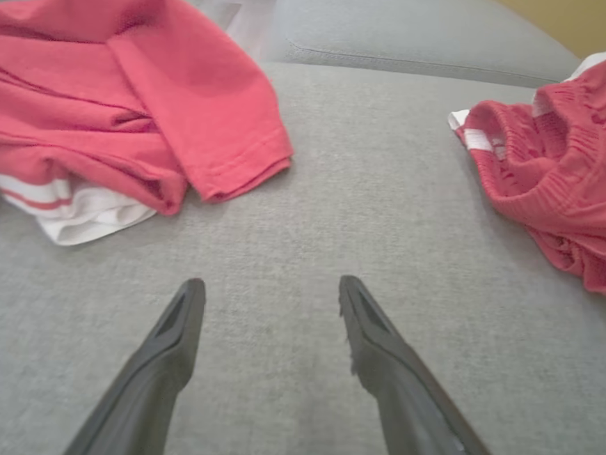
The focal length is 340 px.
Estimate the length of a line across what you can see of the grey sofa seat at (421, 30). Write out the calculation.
Actual span ≈ 51.9 cm
Edge pixels: (275, 15), (561, 45)
Span in the image = √((561 − 275)² + (45 − 15)²) = 288 px
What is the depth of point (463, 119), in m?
0.255
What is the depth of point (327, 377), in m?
0.134
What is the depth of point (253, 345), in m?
0.140
